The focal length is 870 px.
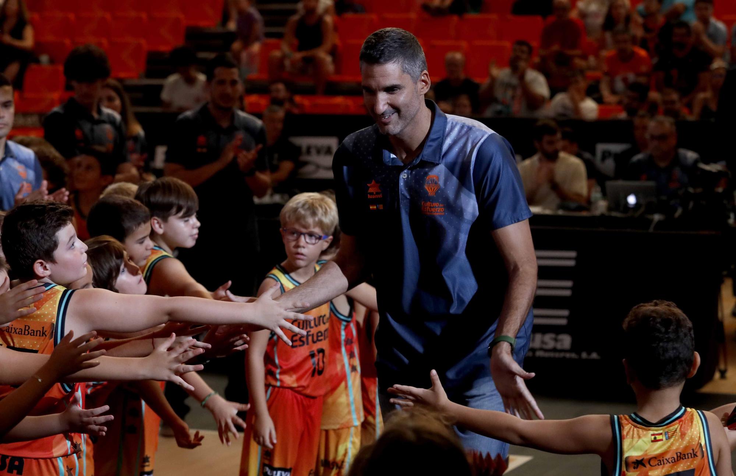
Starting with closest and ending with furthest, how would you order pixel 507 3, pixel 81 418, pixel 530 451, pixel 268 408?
1. pixel 81 418
2. pixel 268 408
3. pixel 530 451
4. pixel 507 3

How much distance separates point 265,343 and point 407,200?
54.4 inches

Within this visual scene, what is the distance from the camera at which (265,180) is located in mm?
6352

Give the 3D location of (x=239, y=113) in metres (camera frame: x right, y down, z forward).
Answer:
(-0.95, -0.92, 6.43)

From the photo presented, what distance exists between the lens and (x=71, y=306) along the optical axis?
9.33 ft

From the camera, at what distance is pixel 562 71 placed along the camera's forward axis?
11.0m

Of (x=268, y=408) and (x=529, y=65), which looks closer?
(x=268, y=408)

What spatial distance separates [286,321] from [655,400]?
49.1 inches

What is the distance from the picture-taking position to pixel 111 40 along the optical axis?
14.4 metres

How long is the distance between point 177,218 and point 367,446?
2916 mm

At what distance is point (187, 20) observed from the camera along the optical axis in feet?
49.4

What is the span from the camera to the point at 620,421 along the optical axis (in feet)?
8.78

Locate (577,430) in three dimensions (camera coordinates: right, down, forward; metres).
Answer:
(0.64, 0.59, 2.67)

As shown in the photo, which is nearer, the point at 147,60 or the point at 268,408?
the point at 268,408

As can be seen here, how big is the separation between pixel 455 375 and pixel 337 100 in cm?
897

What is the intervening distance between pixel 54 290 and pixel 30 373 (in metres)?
0.28

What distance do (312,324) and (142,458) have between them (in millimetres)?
1016

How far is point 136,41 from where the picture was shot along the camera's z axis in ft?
46.8

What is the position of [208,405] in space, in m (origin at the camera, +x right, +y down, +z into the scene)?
(-0.67, 0.70, 3.64)

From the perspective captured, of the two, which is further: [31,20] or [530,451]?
[31,20]

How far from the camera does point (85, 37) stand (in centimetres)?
1474

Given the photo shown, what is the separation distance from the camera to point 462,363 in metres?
2.98

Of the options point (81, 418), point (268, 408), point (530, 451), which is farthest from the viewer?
point (530, 451)
